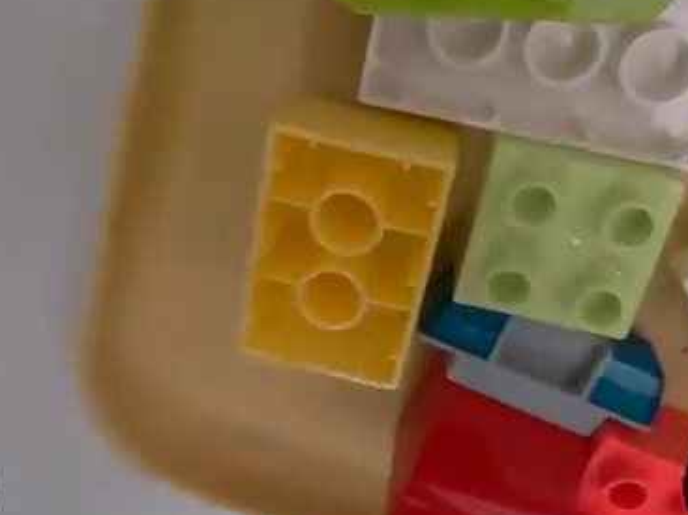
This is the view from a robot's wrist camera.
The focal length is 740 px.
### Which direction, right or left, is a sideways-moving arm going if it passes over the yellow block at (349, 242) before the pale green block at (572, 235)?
Right

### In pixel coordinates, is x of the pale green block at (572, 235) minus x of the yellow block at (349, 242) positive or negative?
Positive

